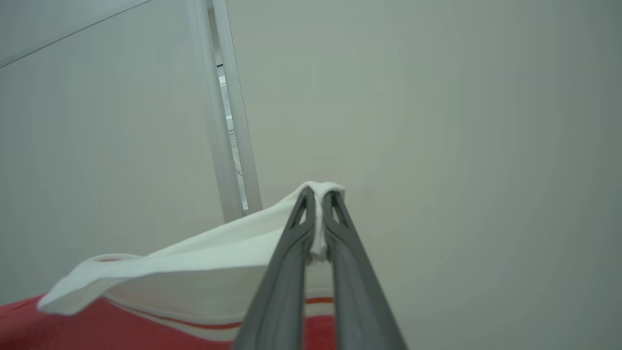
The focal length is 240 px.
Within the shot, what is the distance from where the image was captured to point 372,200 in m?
0.445

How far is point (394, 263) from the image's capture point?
43.2cm

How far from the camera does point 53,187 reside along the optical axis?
56.0 centimetres

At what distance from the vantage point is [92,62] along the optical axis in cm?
52.7

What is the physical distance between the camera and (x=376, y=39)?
47.1 cm

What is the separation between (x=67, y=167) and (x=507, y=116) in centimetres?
95.3

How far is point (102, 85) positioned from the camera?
550 millimetres

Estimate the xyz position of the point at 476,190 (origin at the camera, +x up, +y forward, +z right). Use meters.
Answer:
(-0.029, 0.421, 0.291)

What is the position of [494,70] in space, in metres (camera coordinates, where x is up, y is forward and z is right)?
(0.191, 0.433, 0.337)

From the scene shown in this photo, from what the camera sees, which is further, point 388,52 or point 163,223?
point 163,223

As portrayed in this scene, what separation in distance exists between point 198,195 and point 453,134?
515mm

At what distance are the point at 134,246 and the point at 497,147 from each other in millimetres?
754

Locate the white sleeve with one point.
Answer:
(194, 262)

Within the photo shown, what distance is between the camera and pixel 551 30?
0.414 meters

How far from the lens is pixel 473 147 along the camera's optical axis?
1.402ft

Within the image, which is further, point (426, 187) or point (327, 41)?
point (327, 41)

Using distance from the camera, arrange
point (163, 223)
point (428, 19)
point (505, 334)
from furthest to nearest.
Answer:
point (163, 223) > point (428, 19) > point (505, 334)

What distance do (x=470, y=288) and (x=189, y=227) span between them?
1.796 feet
